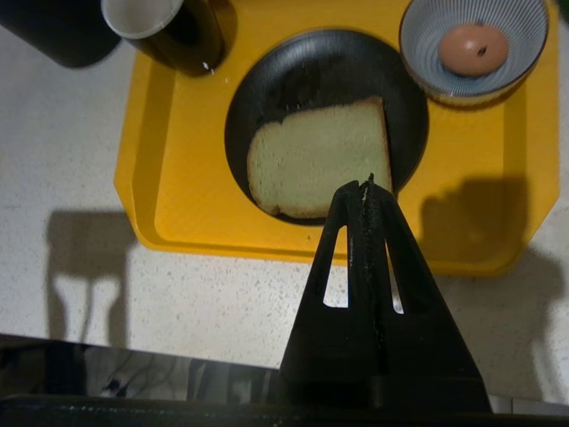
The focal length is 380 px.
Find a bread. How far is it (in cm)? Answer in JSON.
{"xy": [319, 150], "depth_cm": 35.9}
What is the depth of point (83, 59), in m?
0.473
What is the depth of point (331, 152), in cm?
35.6
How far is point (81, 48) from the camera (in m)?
0.456
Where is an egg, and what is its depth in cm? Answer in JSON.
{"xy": [475, 43], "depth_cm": 32.0}
